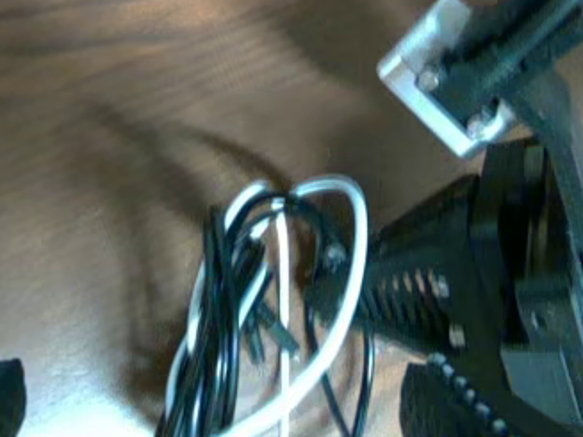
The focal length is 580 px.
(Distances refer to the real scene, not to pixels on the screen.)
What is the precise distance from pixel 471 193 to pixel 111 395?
151 millimetres

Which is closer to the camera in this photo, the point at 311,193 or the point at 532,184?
the point at 532,184

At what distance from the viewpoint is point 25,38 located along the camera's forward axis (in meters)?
0.217

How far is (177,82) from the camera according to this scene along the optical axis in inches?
9.53

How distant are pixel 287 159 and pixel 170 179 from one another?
0.180 ft

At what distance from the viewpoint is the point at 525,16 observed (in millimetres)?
160

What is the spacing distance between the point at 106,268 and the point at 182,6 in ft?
0.388

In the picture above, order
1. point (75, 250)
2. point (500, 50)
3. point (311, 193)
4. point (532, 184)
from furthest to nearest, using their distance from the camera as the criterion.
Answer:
1. point (311, 193)
2. point (75, 250)
3. point (532, 184)
4. point (500, 50)

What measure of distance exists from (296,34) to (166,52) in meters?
0.064

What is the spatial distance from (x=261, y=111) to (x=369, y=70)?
0.062 meters

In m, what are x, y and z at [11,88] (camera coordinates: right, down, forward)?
(-0.110, -0.051, 0.213)

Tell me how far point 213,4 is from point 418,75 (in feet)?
0.401

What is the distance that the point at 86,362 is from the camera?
217mm

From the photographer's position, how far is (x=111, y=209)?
0.741 feet

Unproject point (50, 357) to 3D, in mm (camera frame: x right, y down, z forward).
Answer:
(-91, 53, 212)

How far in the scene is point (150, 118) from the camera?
236 mm

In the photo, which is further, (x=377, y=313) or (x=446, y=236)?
(x=377, y=313)

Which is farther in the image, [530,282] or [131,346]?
[131,346]

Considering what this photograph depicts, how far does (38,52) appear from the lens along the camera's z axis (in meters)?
0.218

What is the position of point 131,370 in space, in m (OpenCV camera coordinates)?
(-0.063, 0.059, 0.224)

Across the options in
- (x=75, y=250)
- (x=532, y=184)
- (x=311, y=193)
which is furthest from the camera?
(x=311, y=193)

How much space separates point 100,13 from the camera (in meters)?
0.230

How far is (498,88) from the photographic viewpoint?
0.161 m
